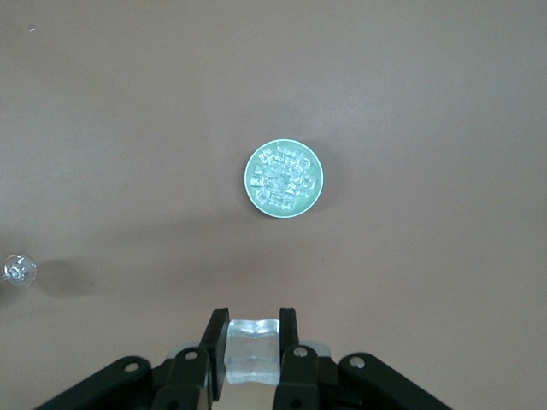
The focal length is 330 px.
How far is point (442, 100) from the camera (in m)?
0.589
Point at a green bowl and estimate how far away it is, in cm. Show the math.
Pixel: (284, 171)
Opposite edges: (244, 178), (322, 178)
Apparent size = 322 - 244 = 78 px
Physical size: about 13.4 cm
Depth = focal length * physical size / apparent size = 330 * 13.4 / 78 = 56.7 cm
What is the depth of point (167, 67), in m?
0.595
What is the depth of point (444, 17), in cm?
56.8
